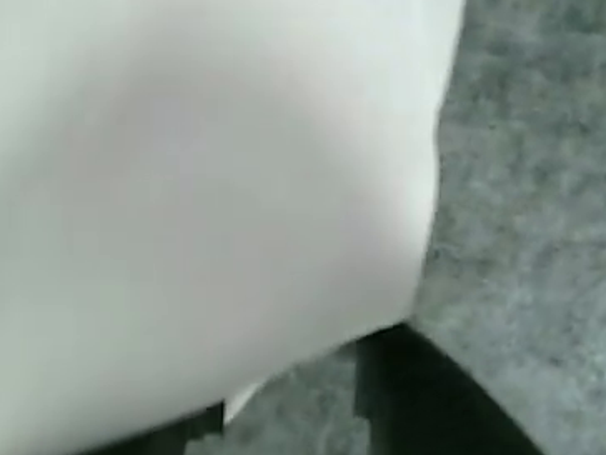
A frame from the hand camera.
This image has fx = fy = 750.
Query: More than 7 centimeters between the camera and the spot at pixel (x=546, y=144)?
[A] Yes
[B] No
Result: [A]
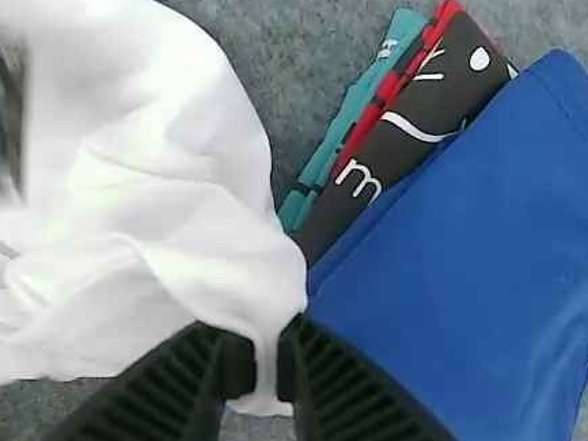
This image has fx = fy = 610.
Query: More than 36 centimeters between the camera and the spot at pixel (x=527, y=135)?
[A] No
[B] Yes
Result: [A]
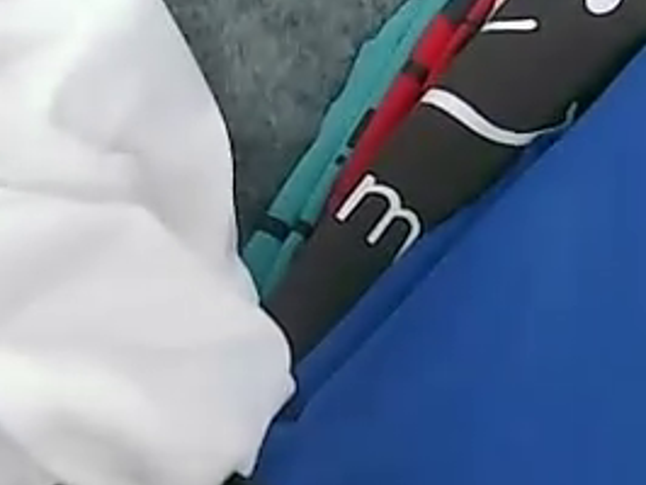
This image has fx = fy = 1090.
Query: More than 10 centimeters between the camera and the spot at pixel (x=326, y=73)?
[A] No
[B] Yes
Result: [B]
